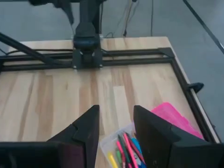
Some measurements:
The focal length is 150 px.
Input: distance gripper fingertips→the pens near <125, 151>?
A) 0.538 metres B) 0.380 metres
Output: B
